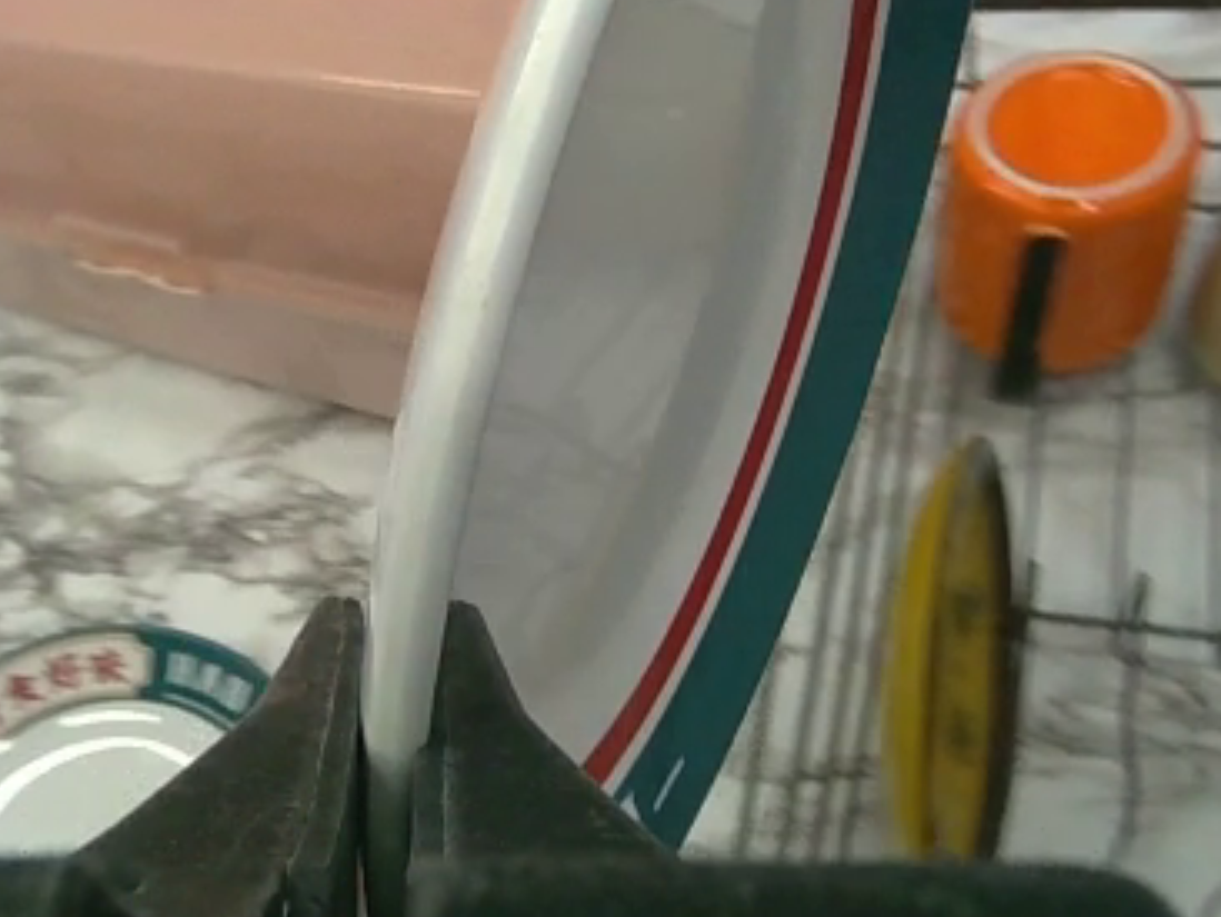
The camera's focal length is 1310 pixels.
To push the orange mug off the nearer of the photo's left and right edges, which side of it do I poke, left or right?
left

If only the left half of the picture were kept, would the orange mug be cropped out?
yes

